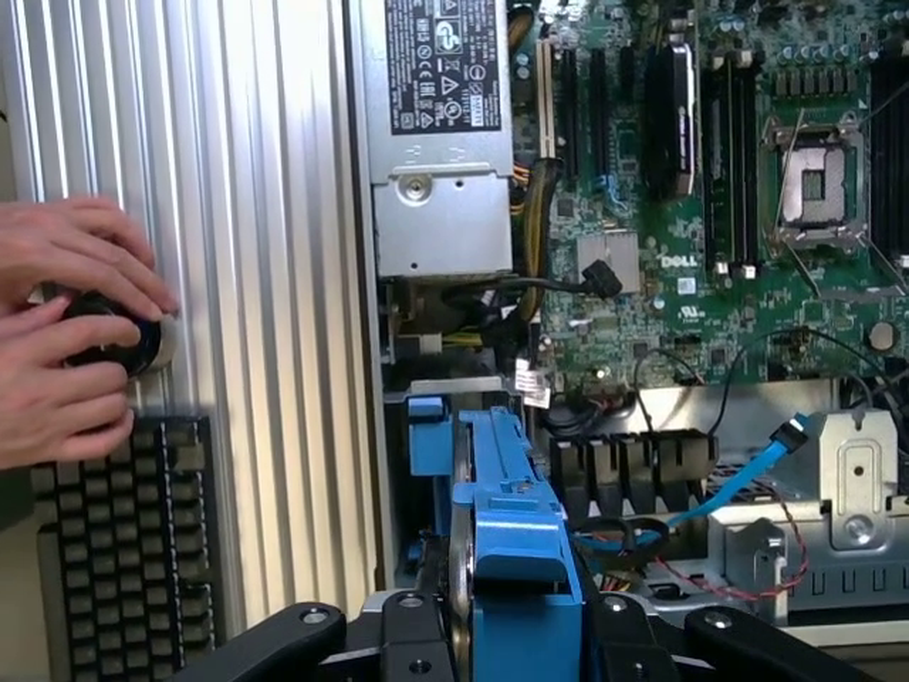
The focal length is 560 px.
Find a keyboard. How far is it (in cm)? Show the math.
Position in the image: (128, 557)
Edge pixels: (38, 555), (214, 545)
Size in the image = √((214 − 38)² + (555 − 545)²) = 176 px
True size ≈ 12.4 cm
Depth = focal length × true size ÷ size in the image = 560 × 12.4 ÷ 176 = 39.5 cm
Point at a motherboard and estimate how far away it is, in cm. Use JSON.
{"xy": [730, 134], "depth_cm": 39.5}
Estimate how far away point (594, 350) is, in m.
0.414
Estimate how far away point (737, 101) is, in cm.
39.5
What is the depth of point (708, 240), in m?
0.408
